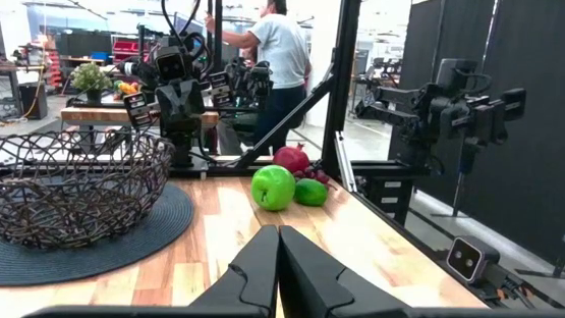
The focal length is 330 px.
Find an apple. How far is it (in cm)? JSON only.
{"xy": [274, 181], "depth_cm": 56.8}
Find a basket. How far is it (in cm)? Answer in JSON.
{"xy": [57, 190], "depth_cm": 37.6}
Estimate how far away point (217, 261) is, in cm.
43.8
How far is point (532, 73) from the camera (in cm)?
202.7
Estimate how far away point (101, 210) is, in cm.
41.9
